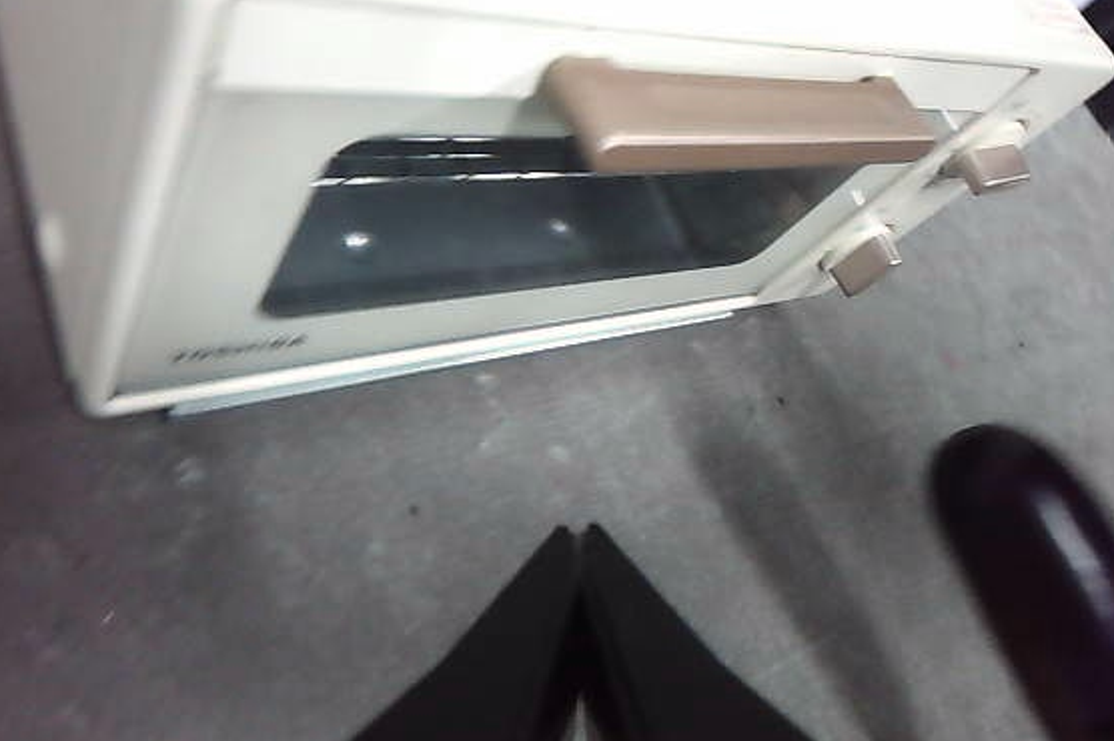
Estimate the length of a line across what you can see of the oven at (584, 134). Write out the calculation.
Physical span ≈ 40.2 cm
Edges: (15, 134), (1042, 134)
Apparent span = 1042 - 15 = 1027 px
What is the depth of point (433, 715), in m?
0.078
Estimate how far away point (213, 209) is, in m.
0.214
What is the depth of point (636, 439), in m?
0.415
